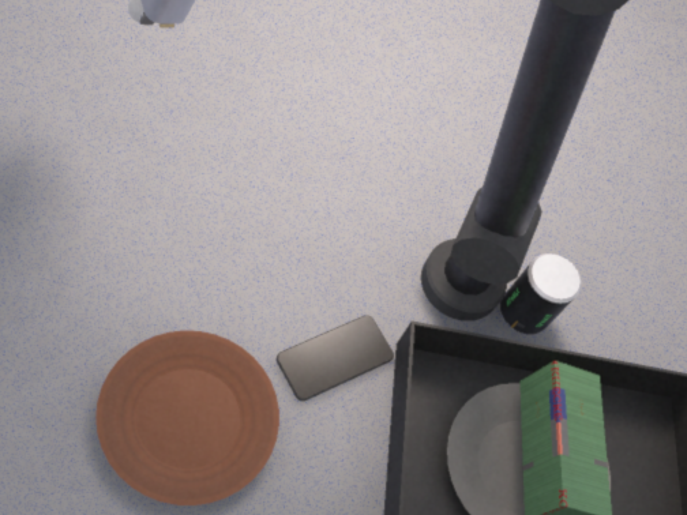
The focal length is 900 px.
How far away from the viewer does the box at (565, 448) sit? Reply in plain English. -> Somewhere near 109 cm.
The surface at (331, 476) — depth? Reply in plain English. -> Maybe 113 cm.
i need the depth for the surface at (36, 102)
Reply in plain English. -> 130 cm, roughly.
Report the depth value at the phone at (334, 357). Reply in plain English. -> I'd say 120 cm.
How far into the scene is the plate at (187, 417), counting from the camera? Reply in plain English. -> Depth: 112 cm.
